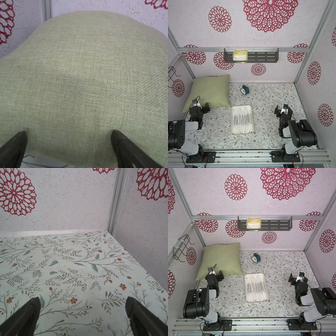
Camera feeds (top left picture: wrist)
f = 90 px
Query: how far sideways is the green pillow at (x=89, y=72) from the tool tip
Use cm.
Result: Right: 2.0 centimeters.
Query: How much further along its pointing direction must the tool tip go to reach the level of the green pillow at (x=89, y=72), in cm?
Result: 3.9 centimeters.
